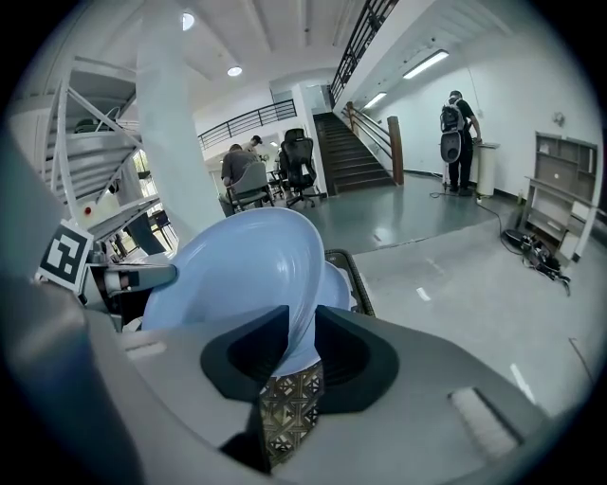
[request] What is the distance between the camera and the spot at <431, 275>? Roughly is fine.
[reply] 646 millimeters.
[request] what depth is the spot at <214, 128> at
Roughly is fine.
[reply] 4673 millimeters.
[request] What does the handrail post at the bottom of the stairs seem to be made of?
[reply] It seems to be made of brown wood.
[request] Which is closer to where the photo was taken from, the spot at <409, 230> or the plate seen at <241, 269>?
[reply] The plate seen at <241, 269>.
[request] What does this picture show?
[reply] A gripper holds a light blue plate by its rim in a large indoor space, with a few people, chairs and a staircase in the background.
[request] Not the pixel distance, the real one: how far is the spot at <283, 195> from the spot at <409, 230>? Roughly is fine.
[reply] 3076 millimeters.
